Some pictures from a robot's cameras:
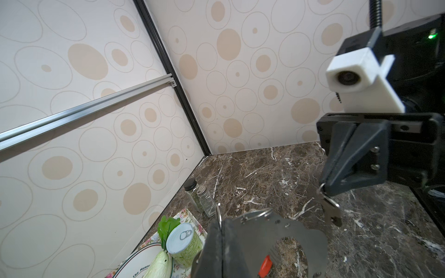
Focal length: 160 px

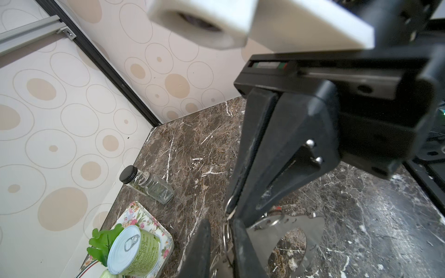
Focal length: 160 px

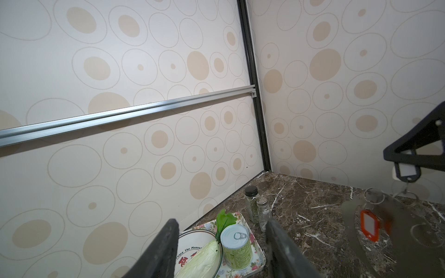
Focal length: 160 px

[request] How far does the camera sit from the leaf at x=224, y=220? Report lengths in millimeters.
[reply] 439
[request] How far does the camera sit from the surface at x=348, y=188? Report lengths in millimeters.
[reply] 564
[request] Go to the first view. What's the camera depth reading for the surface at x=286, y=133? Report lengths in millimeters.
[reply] 707
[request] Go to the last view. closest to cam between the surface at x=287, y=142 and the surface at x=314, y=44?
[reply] surface at x=314, y=44
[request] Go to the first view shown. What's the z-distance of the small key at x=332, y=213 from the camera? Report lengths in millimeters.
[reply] 159
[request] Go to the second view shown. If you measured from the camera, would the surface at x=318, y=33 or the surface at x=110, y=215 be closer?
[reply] surface at x=318, y=33
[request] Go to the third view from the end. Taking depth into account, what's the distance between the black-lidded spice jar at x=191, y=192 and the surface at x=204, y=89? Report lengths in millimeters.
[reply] 476
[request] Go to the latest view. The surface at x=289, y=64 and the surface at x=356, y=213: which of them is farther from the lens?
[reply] surface at x=289, y=64
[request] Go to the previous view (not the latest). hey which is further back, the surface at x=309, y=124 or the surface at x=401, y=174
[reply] surface at x=401, y=174
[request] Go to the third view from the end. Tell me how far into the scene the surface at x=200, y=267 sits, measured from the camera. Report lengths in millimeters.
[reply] 61
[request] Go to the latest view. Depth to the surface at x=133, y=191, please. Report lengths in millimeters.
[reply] 495
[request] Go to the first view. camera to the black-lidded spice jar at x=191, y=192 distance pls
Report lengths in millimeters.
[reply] 494
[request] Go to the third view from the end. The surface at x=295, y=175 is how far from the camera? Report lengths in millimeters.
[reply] 495
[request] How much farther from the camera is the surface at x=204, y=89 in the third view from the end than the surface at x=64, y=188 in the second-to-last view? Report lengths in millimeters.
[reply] 334
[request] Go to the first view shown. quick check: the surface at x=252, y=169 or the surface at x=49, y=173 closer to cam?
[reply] surface at x=49, y=173
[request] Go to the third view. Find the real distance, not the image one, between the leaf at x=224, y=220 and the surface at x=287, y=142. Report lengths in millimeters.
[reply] 528
